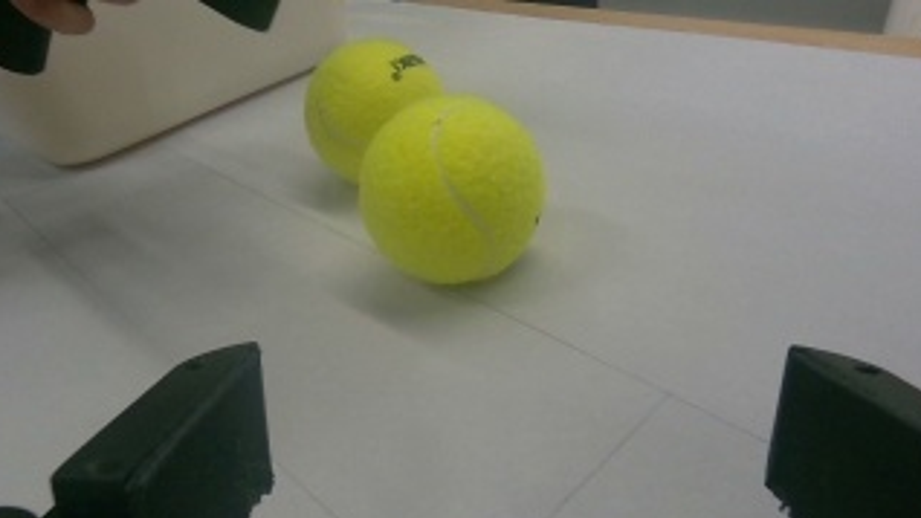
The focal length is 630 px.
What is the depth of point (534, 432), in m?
0.184
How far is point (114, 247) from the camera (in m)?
0.301
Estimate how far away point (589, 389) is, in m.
0.194
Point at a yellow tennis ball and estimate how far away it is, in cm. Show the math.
Position in the image: (372, 76)
Edges: (315, 145), (408, 49)
Apparent size = √((408 - 315)² + (145 - 49)²) = 134 px
True size ≈ 5.9 cm
Distance = focal length × true size / apparent size = 630 × 5.9 / 134 = 27.7 cm
